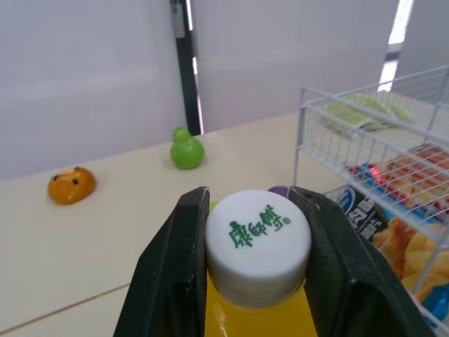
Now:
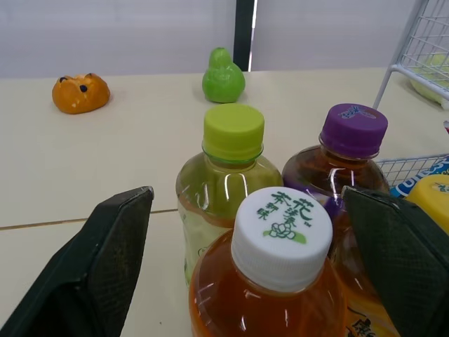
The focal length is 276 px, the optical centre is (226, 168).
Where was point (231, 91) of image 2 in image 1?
[195, 158]
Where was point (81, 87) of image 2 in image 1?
[73, 181]
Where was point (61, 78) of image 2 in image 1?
[54, 178]
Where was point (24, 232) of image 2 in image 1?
[67, 311]
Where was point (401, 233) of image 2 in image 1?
on the gripper
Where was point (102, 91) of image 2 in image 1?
[90, 180]
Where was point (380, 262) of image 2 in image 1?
on the gripper
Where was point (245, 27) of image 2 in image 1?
[192, 98]
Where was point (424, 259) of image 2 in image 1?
on the gripper
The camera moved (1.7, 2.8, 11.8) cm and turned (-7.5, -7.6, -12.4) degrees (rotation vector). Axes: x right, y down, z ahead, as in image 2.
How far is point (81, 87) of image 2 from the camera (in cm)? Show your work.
Same point in image 1: (73, 181)
Lens distortion: small
Corrected for the turn = (73, 181) rotated by (7.5, 7.6, 12.4) degrees = (121, 118)
Shift in x = 121 − 81 = 40 px
Pixels from centre = 121 − 226 = -105 px
Depth = (focal length × move right − pixels from centre × move ahead) / shift = (276 × 1.7 − (-105) × 11.8) / 40 = (469.2 − (-1239)) / 40 = 1708.2 / 40 = 42.7 cm
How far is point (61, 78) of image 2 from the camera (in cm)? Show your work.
Same point in image 1: (54, 178)
Lens distortion: small
Corrected for the turn = (54, 178) rotated by (7.5, 7.6, 12.4) degrees = (105, 111)
Shift in x = 105 − 61 = 44 px
Pixels from centre = 105 − 226 = -121 px
Depth = (focal length × move right − pixels from centre × move ahead) / shift = (276 × 1.7 − (-121) × 11.8) / 44 = (469.2 − (-1427.8)) / 44 = 1897 / 44 = 43.1 cm
